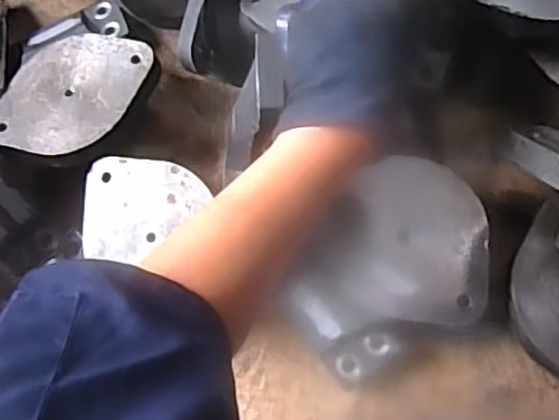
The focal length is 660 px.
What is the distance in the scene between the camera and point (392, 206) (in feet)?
1.88

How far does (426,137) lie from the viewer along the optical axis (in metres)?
0.64

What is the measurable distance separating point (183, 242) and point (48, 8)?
458mm

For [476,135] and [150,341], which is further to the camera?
[476,135]

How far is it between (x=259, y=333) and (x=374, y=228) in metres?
0.15

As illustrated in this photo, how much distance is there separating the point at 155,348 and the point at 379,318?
1.105 ft

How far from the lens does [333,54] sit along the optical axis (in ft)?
1.38

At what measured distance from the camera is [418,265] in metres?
0.56

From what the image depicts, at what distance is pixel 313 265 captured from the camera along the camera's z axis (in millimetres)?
598

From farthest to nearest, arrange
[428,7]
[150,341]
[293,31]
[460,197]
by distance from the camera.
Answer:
[428,7] > [460,197] > [293,31] > [150,341]

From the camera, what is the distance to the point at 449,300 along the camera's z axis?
0.55 metres

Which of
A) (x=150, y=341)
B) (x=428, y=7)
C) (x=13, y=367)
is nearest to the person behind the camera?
(x=13, y=367)

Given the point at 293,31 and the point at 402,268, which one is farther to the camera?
the point at 402,268

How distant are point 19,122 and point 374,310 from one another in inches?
14.25

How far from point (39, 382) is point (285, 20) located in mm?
288

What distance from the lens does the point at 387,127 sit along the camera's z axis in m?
0.64

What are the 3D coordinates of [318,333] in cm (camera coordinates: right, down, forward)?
(3.3, 10.9, 59.9)

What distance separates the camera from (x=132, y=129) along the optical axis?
661mm

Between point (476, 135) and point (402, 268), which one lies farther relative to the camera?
point (476, 135)

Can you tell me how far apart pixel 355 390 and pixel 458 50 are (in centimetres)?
32.3

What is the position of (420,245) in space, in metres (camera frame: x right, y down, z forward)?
(0.115, 0.029, 0.564)

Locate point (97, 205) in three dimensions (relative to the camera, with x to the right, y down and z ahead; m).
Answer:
(-0.163, -0.004, 0.583)

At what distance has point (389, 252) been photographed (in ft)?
1.89
